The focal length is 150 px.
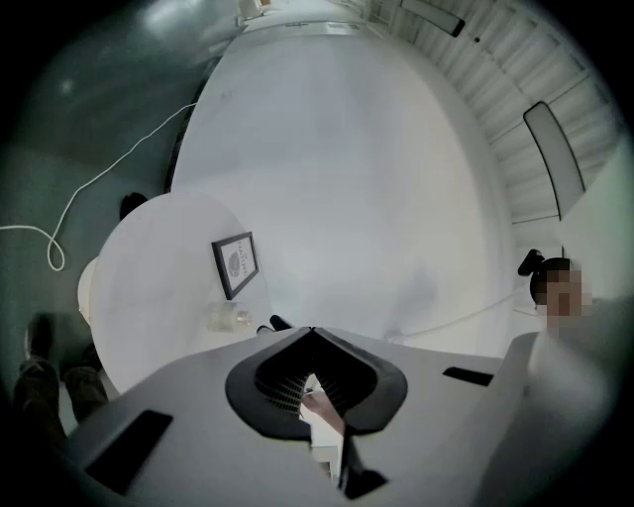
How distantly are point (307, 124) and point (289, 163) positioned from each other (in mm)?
287

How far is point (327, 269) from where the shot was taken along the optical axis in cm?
66.5

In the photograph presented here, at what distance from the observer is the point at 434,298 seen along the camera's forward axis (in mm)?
643

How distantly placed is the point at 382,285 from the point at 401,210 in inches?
14.78

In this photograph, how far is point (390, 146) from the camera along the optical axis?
661 mm

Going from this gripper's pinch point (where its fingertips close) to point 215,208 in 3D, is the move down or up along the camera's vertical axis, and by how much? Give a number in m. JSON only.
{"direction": "up", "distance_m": 0.170}

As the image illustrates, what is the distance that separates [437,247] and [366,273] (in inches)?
16.27

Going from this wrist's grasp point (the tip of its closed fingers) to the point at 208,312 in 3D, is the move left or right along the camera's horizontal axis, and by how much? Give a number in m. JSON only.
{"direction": "left", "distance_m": 0.241}

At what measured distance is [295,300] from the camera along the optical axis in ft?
2.195

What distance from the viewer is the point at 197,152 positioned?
0.708 metres

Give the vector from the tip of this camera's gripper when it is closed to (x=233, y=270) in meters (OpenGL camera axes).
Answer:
(-0.235, 0.008, -0.265)

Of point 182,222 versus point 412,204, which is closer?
point 182,222

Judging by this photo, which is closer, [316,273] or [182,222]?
[182,222]

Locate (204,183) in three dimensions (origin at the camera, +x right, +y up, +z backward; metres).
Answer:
(-0.648, 0.409, -0.699)

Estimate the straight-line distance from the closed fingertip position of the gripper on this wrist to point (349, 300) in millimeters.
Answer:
590

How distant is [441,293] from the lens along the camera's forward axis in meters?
0.642

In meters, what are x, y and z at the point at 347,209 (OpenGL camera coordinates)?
(0.140, 0.207, -0.666)

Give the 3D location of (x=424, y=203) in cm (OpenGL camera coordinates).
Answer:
(55.3, 26.2, -65.1)

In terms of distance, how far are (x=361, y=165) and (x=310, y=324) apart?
0.812 m

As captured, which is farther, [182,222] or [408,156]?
[408,156]

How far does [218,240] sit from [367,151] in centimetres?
78.7

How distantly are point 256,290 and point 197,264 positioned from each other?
0.926ft

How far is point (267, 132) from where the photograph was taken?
0.691 m

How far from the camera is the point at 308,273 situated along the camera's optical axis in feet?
2.192

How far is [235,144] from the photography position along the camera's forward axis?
2.288 ft
